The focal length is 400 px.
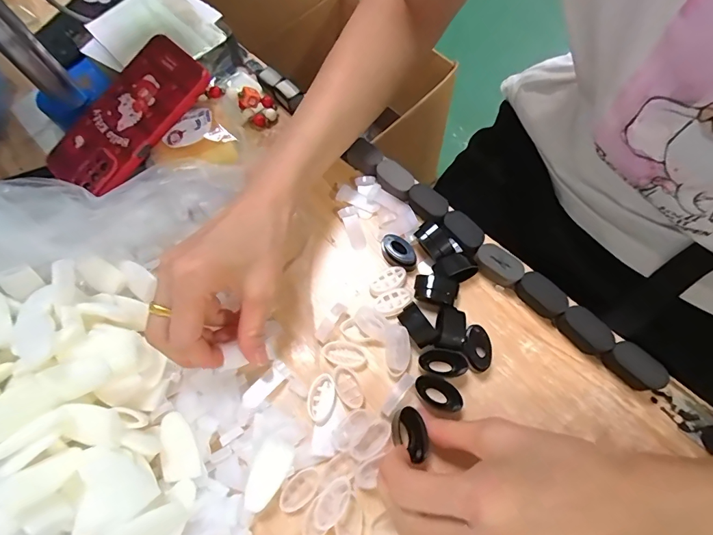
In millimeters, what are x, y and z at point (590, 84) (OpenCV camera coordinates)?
(164, -129, 281)

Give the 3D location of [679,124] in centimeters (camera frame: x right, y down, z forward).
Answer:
(17.7, -7.8, 21.8)

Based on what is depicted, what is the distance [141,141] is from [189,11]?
15.9 centimetres

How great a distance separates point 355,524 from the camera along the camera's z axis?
26.4 cm

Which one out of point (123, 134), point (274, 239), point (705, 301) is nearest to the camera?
point (274, 239)

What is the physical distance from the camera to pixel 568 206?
14.79 inches

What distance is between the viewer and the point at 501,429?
0.783 feet

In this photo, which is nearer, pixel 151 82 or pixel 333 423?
pixel 333 423

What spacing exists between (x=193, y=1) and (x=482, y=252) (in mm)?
390

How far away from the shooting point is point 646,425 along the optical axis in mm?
277

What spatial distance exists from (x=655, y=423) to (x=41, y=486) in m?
0.387

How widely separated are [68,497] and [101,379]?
0.215 ft

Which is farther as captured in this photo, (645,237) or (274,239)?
(645,237)

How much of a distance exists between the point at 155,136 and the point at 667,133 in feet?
1.251

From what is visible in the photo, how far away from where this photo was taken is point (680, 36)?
0.198 metres

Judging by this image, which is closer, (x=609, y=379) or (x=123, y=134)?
(x=609, y=379)

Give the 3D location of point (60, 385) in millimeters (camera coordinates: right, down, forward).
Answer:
(-180, 72, 243)

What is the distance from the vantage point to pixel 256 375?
0.305 m

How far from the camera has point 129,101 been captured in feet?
1.190

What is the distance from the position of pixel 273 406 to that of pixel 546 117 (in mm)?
349

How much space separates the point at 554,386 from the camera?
0.291 m

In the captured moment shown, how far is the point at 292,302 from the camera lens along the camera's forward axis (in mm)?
324

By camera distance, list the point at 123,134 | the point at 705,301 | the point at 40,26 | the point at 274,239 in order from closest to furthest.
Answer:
the point at 274,239 < the point at 705,301 < the point at 123,134 < the point at 40,26
